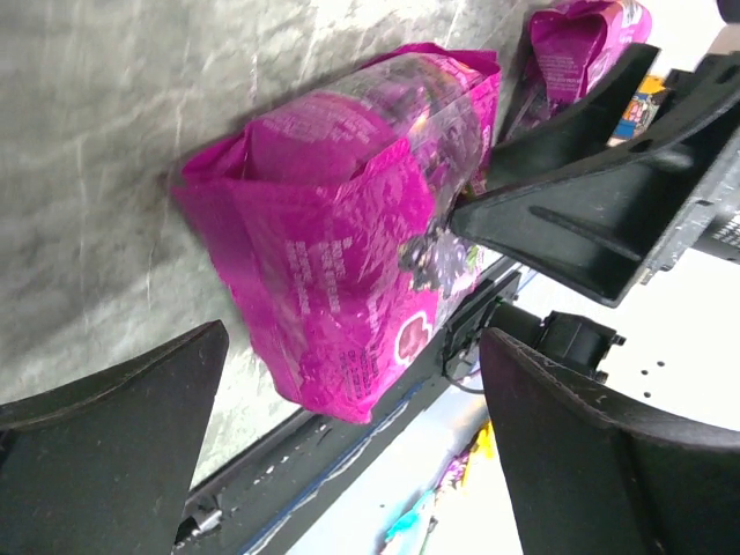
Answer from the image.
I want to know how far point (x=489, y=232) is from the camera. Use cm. 19.9 centimeters.
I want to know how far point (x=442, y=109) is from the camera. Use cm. 18.0 centimeters.
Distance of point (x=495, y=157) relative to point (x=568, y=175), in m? 0.076 meters.
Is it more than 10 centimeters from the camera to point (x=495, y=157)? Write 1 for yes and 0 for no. 1
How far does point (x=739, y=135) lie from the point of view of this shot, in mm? 154 millimeters.
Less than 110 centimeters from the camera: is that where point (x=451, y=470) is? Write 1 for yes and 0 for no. 1
